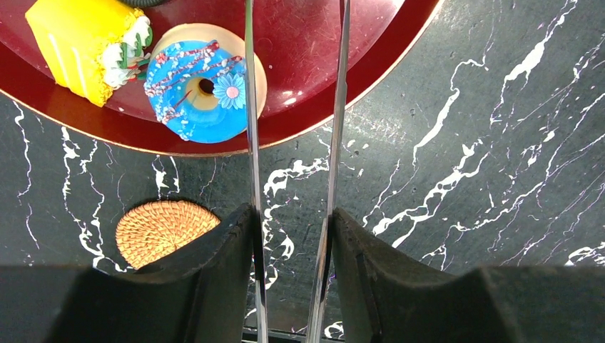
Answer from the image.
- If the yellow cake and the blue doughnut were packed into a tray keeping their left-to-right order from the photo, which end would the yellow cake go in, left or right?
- Left.
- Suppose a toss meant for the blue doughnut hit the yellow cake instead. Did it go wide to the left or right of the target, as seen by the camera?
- Left.
